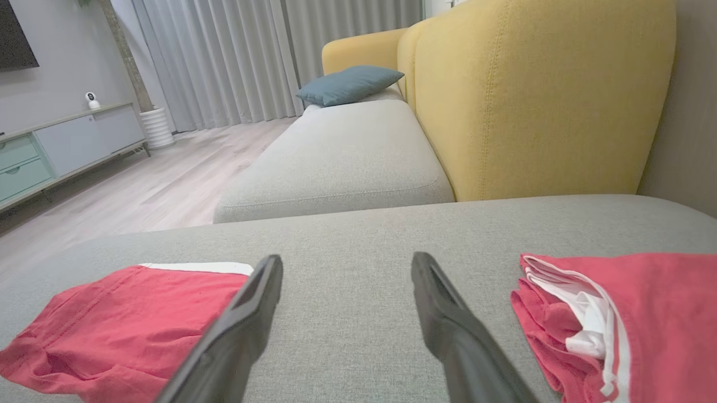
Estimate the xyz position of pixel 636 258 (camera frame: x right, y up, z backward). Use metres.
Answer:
(0.249, -0.051, -0.287)

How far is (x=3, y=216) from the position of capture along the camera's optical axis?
196.4 centimetres

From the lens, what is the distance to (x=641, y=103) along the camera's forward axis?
53.3cm

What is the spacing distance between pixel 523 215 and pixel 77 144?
2.917 meters

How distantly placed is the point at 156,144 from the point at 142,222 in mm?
2027

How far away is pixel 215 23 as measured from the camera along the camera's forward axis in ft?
11.608

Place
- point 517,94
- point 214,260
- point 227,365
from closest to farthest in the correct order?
point 227,365, point 214,260, point 517,94

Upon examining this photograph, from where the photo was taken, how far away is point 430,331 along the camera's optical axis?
0.278ft

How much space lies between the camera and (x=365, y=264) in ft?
1.195

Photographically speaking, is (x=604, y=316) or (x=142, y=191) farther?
(x=142, y=191)

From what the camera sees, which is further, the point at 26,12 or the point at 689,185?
the point at 26,12

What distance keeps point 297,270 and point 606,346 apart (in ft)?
0.943

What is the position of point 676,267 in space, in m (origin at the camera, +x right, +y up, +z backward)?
(0.271, -0.056, -0.271)

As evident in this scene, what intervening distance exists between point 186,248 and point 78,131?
8.521ft

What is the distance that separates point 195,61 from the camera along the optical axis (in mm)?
3704

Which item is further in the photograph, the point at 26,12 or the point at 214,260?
the point at 26,12

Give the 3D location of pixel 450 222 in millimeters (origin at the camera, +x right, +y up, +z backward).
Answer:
(124, -30, -440)

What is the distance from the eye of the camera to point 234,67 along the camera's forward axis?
370.5cm

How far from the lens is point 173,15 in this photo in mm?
3522

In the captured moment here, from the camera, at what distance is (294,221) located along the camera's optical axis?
1.706 ft

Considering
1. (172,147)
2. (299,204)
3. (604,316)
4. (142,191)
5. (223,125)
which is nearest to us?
(604,316)

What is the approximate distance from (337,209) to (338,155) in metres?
0.189

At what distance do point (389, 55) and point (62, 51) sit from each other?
104.80 inches
